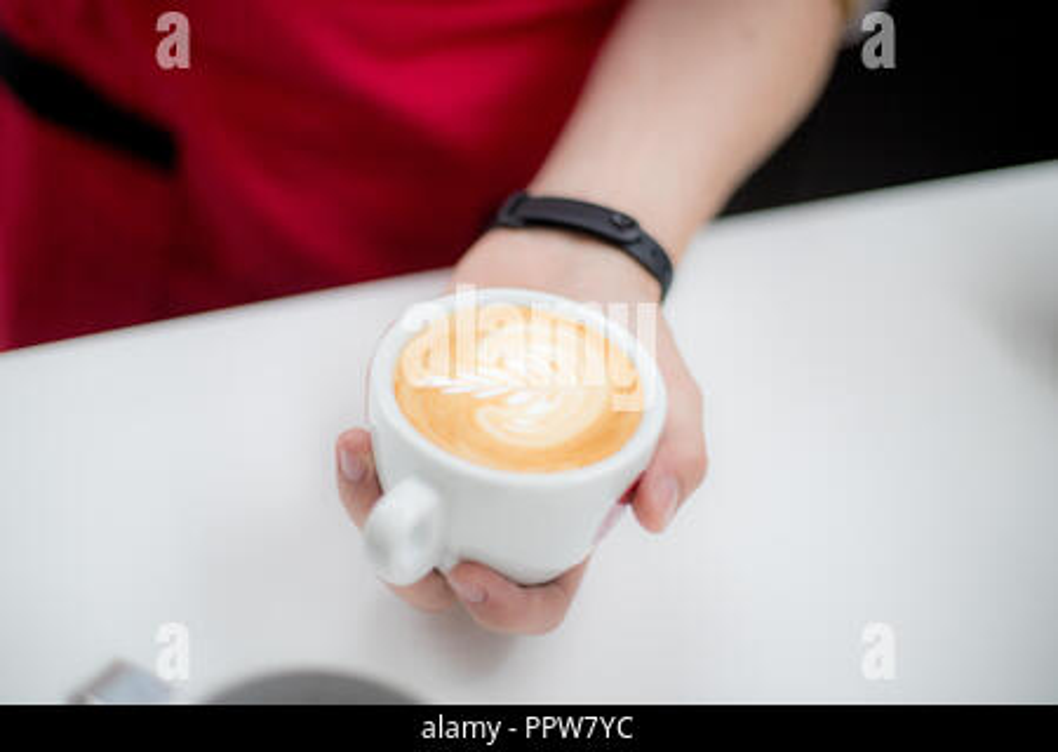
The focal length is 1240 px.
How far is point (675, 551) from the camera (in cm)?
48.3
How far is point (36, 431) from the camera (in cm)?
49.5
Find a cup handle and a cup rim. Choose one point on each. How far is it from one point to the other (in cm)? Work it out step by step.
Cup handle: at (405, 532), depth ≈ 36.4 cm
Cup rim: at (518, 475), depth ≈ 37.7 cm
Offset across the image ≈ 3.6 cm
Depth offset = 37.7 − 36.4 = 1.3 cm
Straight-line distance = √(offset across the image² + depth offset²) = √(3.6² + 1.3²) = 3.8 cm
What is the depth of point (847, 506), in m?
0.50
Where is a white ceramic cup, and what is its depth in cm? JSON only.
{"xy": [487, 497], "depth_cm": 37.5}
